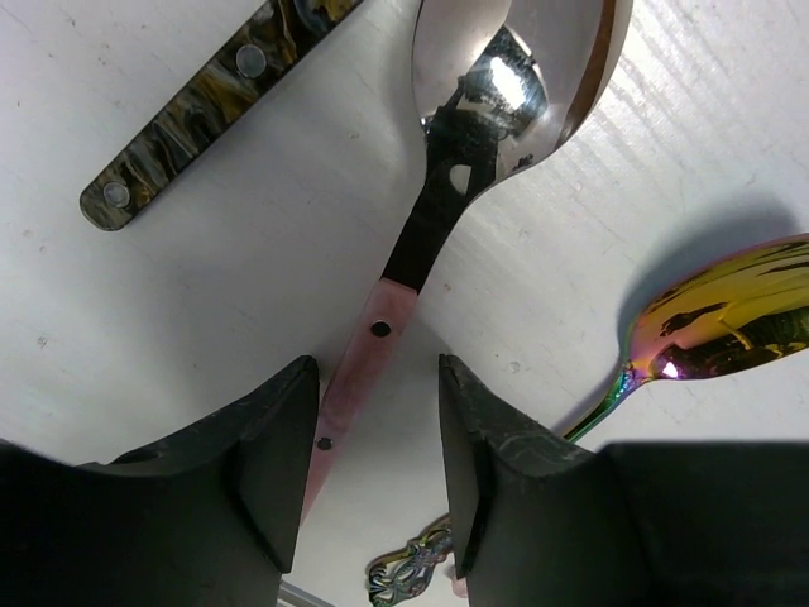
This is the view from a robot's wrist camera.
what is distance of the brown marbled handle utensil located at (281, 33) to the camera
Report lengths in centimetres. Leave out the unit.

10.1

